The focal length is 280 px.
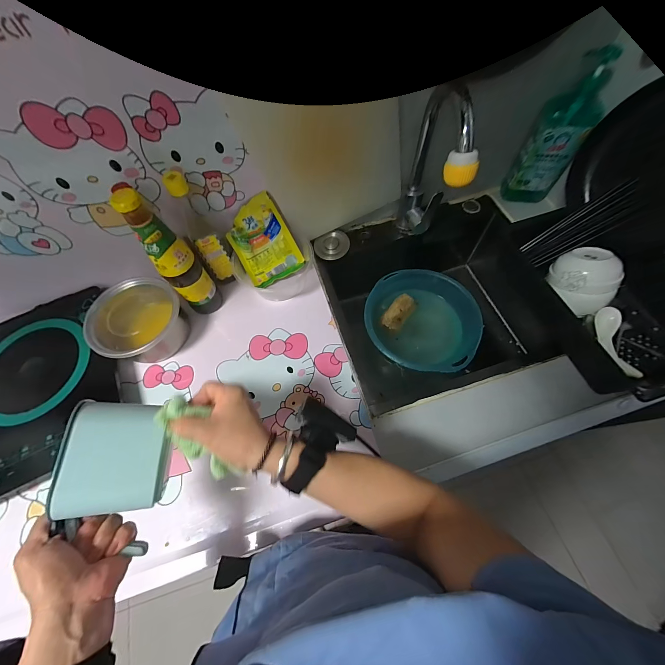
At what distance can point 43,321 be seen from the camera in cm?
56.4

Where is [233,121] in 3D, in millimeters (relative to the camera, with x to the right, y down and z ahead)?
(-153, -326, 439)

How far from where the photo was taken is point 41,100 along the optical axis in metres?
0.354

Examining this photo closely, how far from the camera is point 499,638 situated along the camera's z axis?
147 millimetres

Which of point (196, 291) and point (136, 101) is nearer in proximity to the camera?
point (136, 101)

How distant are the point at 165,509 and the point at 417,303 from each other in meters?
0.667

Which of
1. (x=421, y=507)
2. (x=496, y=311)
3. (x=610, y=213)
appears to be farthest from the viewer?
(x=496, y=311)

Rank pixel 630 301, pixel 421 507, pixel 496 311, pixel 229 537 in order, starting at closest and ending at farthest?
1. pixel 421 507
2. pixel 229 537
3. pixel 630 301
4. pixel 496 311

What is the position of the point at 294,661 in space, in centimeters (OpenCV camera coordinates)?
(-2.0, 17.4, 15.0)

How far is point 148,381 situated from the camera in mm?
547

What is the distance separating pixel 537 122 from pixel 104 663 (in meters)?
0.981

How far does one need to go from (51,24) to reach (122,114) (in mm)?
90

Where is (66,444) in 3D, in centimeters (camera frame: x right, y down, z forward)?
(-24.3, 10.2, 26.0)

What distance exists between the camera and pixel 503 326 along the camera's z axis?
0.744 m

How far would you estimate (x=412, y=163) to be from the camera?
55.8 centimetres

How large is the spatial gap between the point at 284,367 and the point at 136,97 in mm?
450

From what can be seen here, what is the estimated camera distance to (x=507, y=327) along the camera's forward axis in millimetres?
733

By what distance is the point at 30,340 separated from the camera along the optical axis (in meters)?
0.545

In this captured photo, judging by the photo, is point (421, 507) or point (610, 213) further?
point (610, 213)

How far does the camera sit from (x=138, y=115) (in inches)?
15.59

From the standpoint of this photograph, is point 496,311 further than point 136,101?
Yes

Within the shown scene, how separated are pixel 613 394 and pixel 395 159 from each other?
0.568 meters

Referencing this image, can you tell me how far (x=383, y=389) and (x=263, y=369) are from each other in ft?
1.072
